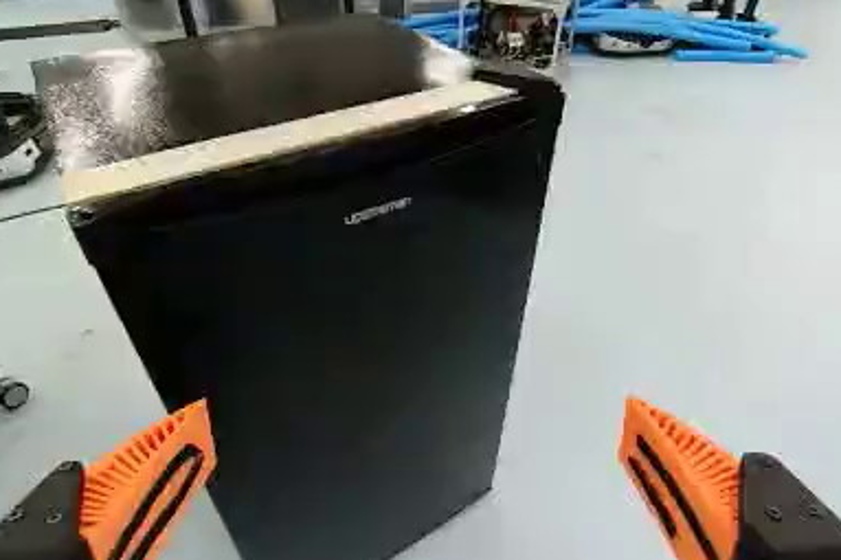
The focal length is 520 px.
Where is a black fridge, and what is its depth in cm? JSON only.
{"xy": [304, 200], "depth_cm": 42.4}
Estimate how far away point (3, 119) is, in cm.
208.6
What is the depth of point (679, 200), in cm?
192.9
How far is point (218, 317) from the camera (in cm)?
43.9
